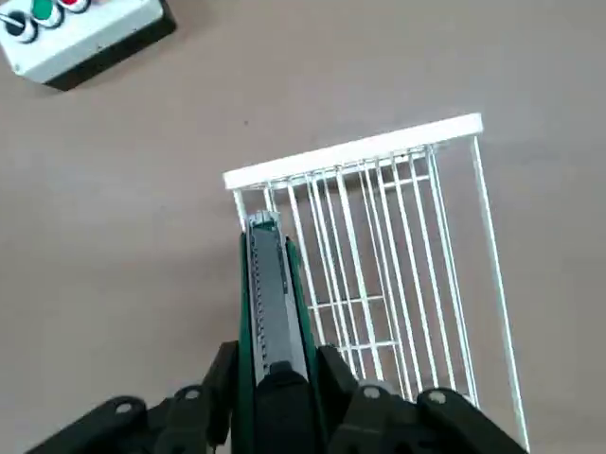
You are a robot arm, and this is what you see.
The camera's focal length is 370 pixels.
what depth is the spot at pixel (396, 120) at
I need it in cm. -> 40.7
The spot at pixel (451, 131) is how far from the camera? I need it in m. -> 0.232
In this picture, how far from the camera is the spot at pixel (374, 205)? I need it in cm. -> 41.2
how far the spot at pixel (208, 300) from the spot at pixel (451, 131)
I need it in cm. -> 34.0
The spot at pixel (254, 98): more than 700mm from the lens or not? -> Nope
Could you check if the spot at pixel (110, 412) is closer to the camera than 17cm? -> Yep
